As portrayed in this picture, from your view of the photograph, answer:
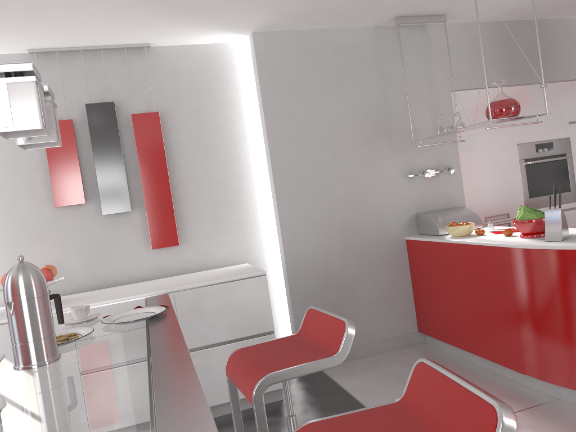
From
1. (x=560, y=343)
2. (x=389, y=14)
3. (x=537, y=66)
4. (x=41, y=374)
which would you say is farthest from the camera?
(x=537, y=66)

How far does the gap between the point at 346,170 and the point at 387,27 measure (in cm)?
123

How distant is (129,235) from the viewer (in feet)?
12.1

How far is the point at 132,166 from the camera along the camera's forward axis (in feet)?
12.1

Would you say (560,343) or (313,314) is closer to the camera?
(313,314)

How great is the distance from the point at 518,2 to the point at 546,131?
1195 mm

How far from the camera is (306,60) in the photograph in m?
3.86

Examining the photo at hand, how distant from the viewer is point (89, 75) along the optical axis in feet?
11.8

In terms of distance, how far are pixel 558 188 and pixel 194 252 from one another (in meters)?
3.29

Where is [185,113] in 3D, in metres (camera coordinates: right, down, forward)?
(-0.78, -0.78, 3.80)

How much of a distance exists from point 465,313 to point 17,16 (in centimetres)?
339

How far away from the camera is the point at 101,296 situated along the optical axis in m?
3.19

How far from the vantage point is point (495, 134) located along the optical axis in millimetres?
4342

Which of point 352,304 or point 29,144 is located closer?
point 29,144

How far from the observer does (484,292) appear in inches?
127

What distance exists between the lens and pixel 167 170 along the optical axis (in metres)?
3.70

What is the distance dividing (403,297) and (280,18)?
2358 millimetres

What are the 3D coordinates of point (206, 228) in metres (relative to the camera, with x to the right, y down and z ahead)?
(-0.63, 0.10, 3.84)

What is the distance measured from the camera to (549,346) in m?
2.77

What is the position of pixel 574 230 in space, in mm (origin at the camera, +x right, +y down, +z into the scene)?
(1786, 90, 3115)

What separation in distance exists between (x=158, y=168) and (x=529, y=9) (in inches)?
130

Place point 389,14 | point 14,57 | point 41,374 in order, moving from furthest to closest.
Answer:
point 389,14 > point 14,57 > point 41,374
